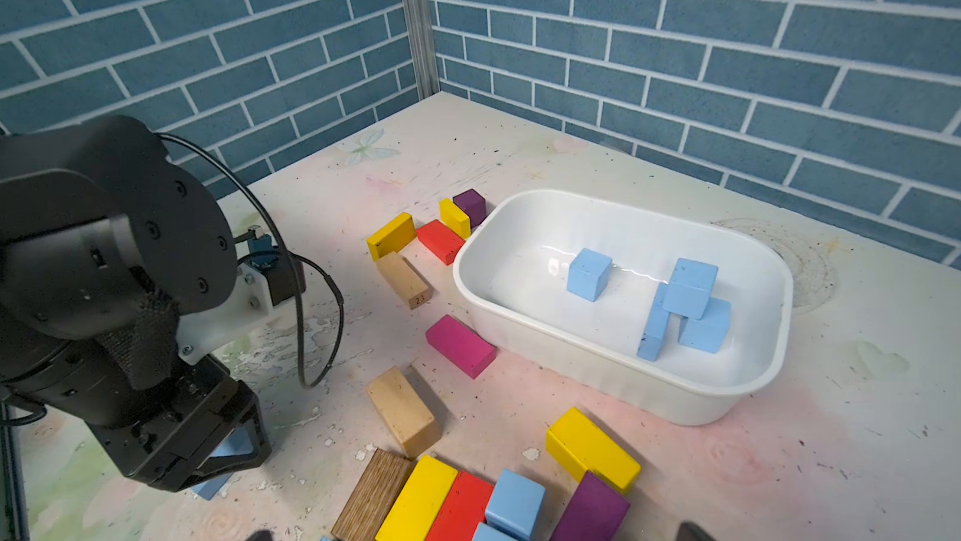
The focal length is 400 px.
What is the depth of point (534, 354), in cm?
32.7
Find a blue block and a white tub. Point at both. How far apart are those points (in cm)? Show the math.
Blue block: pixel (516, 497), depth ≈ 25.2 cm
White tub: pixel (512, 285), depth ≈ 41.4 cm
Gap across the image ≈ 13.7 cm
Depth gap = 41.4 − 25.2 = 16.2 cm
Distance = √(gap across the image² + depth gap²) = √(13.7² + 16.2²) = 21.2 cm
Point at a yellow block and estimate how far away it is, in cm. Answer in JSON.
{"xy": [579, 443], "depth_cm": 27.1}
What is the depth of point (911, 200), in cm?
39.3
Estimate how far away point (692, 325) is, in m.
0.33
